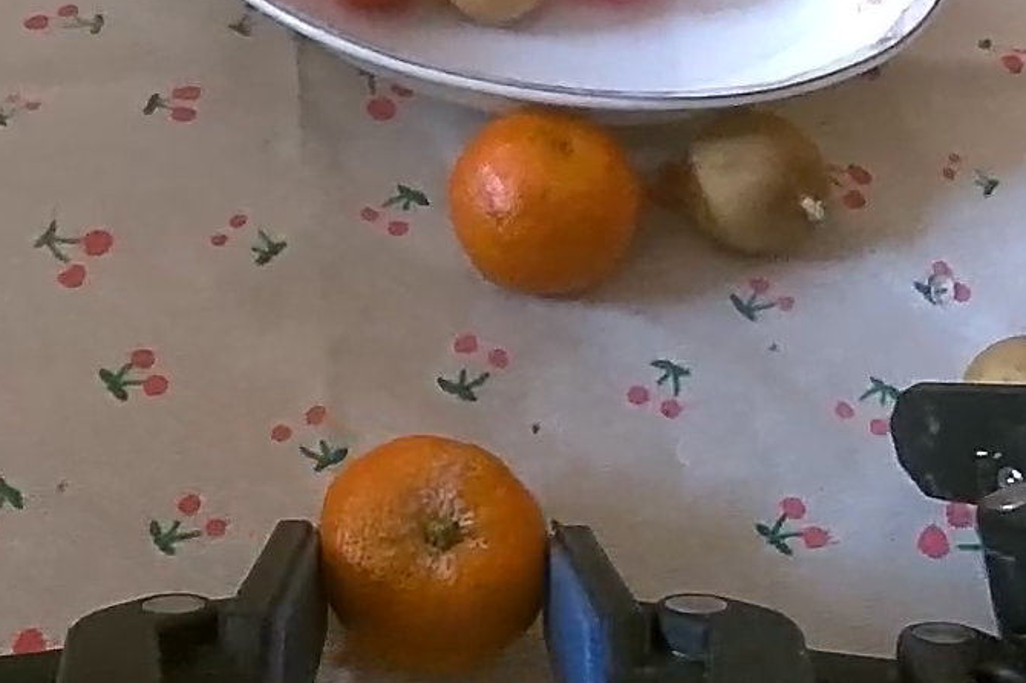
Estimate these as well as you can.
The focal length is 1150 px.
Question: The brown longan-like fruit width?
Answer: 2.8 cm

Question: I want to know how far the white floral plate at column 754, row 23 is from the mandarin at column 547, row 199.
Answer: roughly 9.6 cm

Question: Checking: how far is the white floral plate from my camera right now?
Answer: Looks like 26.1 cm.

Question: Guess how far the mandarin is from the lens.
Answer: Roughly 19.8 cm from the viewpoint.

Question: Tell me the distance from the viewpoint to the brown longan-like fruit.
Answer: 20.9 cm or so.

